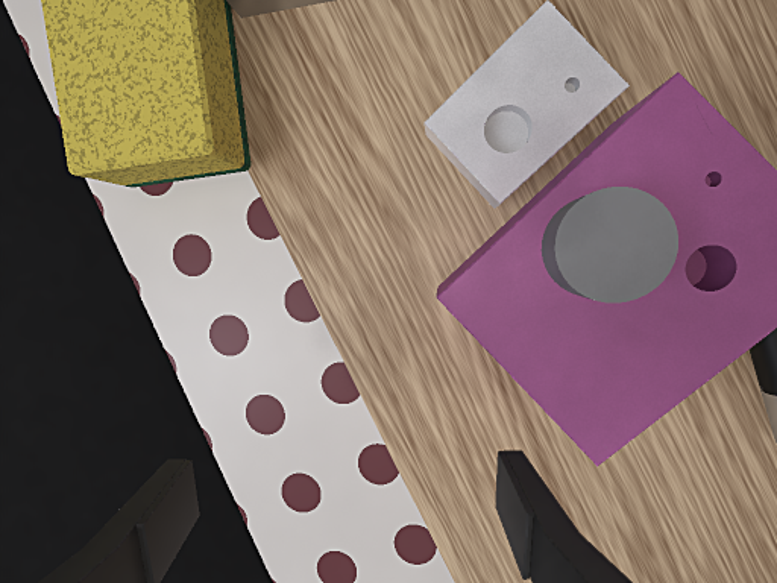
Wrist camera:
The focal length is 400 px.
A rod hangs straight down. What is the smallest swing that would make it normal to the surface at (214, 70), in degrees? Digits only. 90
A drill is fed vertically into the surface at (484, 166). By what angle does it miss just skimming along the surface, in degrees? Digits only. 90
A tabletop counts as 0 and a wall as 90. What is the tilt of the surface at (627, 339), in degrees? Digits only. 0
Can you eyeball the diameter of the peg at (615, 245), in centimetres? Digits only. 4
